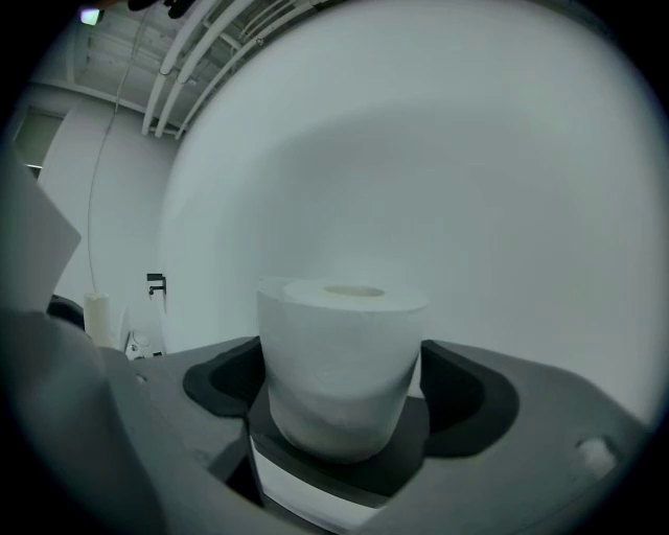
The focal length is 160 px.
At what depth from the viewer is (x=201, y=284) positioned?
31.4 cm

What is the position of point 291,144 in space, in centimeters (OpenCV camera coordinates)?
(-6.5, -17.3, 19.3)

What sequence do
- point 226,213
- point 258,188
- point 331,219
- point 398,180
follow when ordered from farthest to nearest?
point 226,213 → point 258,188 → point 331,219 → point 398,180

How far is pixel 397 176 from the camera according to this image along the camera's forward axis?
13.1 cm

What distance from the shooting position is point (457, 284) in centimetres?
10.9

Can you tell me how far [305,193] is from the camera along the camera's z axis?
177 mm

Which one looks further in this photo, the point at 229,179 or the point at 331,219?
the point at 229,179

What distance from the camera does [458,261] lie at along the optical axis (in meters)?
0.109

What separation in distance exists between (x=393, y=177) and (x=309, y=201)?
3.70 inches

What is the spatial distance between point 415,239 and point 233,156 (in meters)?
0.383

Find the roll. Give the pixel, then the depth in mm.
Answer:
(341, 361), 55 mm

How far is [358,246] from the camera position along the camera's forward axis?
0.148 m

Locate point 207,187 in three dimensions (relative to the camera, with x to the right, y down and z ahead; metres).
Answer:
(-0.326, -0.193, 0.313)

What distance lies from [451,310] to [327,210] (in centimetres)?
15.0

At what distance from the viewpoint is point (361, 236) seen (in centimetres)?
14.6

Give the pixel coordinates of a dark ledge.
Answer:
(345, 469)

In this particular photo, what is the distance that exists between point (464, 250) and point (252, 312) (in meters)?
0.270

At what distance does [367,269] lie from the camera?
14.3cm

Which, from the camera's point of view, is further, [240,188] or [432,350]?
[240,188]
